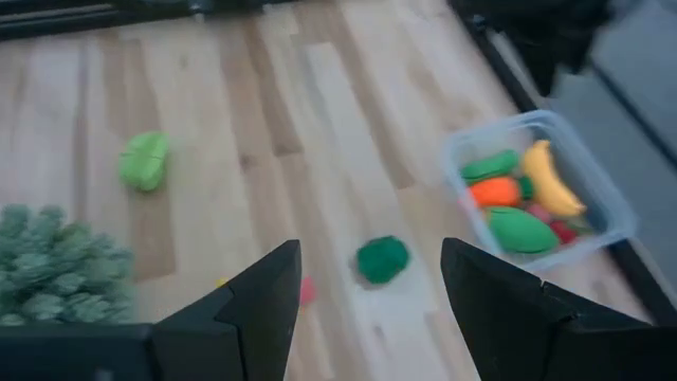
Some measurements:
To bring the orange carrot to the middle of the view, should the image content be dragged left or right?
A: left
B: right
A
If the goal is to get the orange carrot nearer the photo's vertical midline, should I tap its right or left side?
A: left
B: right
B
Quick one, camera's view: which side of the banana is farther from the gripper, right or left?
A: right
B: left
A
